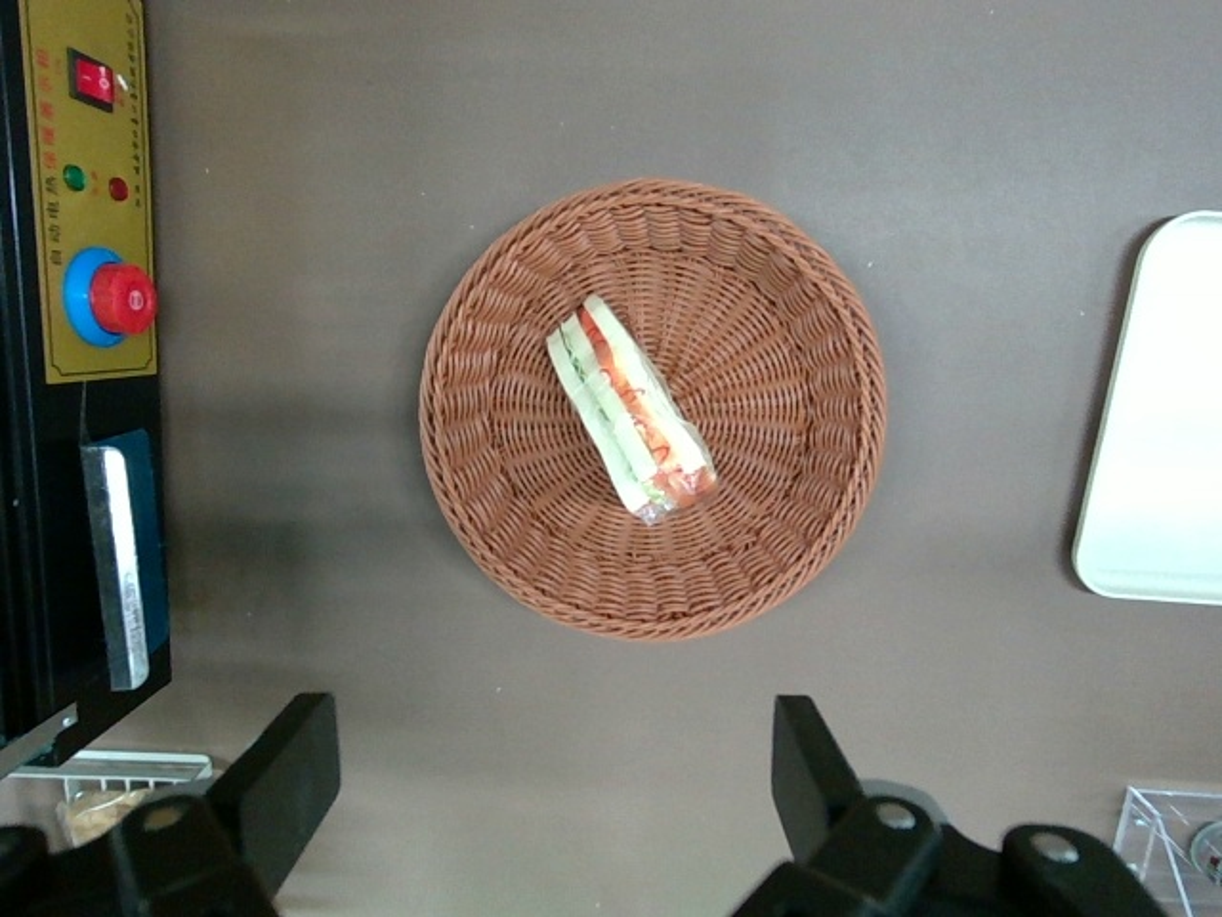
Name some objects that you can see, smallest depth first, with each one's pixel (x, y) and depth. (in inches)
wrapped sandwich: [657, 465], 16.2 in
black control box: [84, 642], 17.9 in
round brown wicker basket: [762, 341], 19.6 in
white rectangular tray: [1150, 526], 20.9 in
white wire basket: [77, 801], 23.6 in

